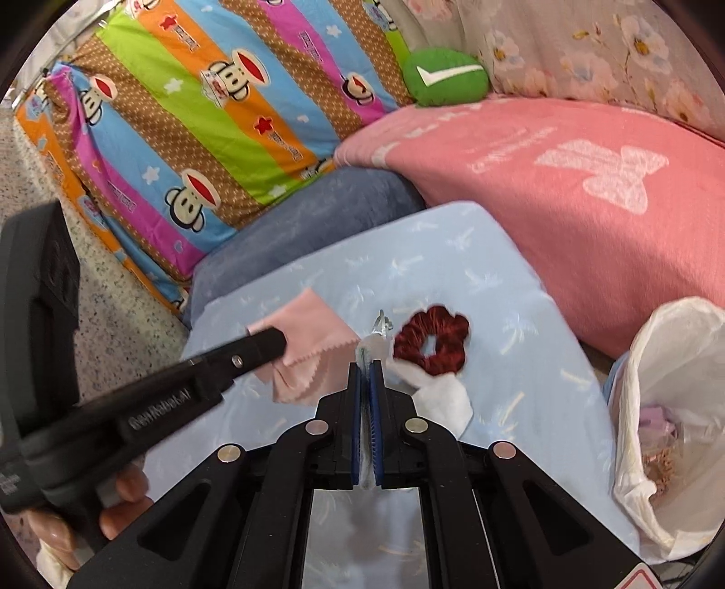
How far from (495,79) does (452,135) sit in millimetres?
574

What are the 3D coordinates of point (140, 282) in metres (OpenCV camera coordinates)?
(-0.782, -0.080, 0.749)

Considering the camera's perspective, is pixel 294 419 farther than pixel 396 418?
Yes

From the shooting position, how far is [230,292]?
64.8cm

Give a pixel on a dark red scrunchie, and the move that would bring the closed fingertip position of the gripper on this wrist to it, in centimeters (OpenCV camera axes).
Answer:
(431,340), offset (6.9, 0.1, 16.1)

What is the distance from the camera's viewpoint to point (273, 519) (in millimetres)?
45

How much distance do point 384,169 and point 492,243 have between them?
20.13 inches

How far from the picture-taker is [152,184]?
2.182ft

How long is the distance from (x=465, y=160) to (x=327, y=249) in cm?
32.0

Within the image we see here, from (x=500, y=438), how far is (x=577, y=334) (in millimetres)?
299

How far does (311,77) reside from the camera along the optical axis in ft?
2.41

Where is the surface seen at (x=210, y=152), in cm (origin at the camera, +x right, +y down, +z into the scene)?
(-50.6, -50.1, 72.1)

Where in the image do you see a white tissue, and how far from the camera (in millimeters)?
(442, 397), 206 millimeters

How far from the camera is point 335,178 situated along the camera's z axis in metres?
0.89

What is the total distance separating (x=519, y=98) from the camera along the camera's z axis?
2.282ft

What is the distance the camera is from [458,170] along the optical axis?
0.46 meters

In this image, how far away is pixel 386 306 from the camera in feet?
1.16

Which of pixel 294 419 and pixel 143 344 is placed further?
pixel 143 344

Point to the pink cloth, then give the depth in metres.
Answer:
(313, 344), 0.167 metres

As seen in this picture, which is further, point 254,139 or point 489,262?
point 254,139

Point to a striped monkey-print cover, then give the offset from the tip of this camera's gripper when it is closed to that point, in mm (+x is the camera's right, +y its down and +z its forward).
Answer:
(217, 113), offset (-476, -656, 529)

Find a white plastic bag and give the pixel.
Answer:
(670, 407)
